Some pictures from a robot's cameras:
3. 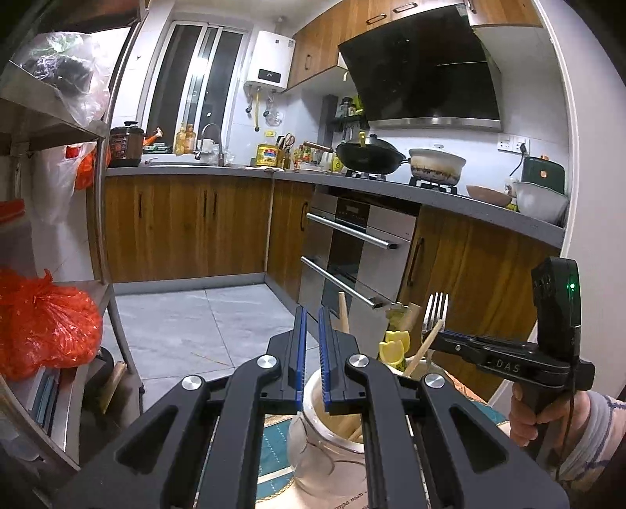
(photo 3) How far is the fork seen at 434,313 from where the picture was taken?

The camera is 21.6 centimetres from the fork seen at 434,313.

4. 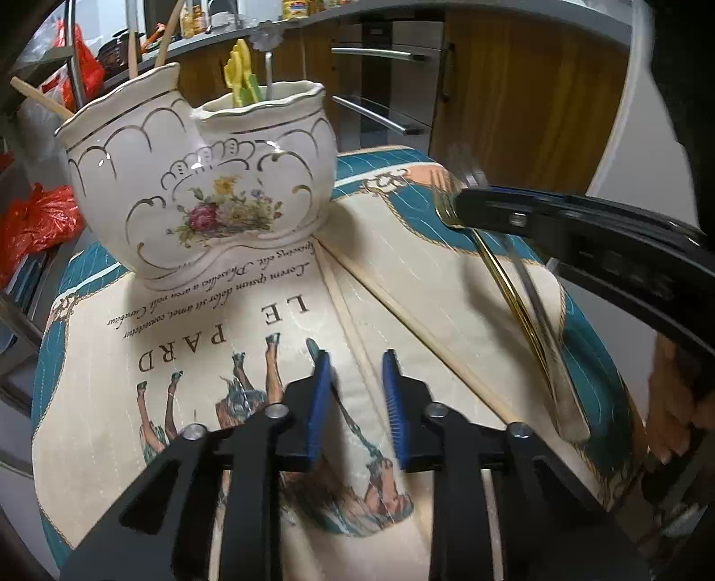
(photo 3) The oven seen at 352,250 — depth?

About 90.9 centimetres from the camera.

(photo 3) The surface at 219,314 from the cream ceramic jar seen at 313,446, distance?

Best guess: 128.4 centimetres.

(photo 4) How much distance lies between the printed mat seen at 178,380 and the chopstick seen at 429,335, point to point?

About 13.6 centimetres apart.

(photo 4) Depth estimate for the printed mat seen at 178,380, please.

About 11.9 centimetres from the camera.

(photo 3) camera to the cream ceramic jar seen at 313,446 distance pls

Around 11.5 centimetres.

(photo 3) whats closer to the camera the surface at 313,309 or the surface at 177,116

The surface at 313,309 is closer to the camera.

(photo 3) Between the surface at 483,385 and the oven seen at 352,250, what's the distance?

Close to 66.3 centimetres.

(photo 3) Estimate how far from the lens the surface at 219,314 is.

Close to 127.3 centimetres.

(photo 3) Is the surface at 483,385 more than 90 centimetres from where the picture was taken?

no

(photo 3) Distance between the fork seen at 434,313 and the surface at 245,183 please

I get 138.9 centimetres.

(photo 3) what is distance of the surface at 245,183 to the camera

The depth is 140.0 centimetres.

